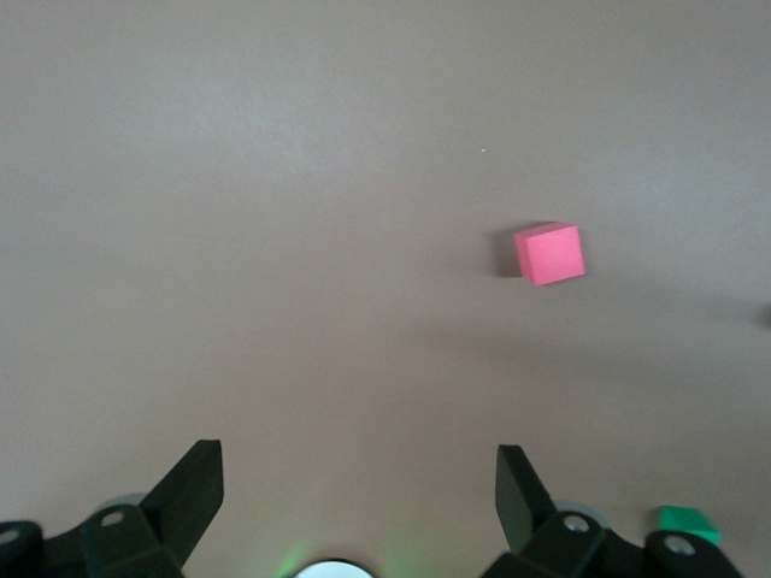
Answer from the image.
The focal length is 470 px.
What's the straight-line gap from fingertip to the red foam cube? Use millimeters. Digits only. 443
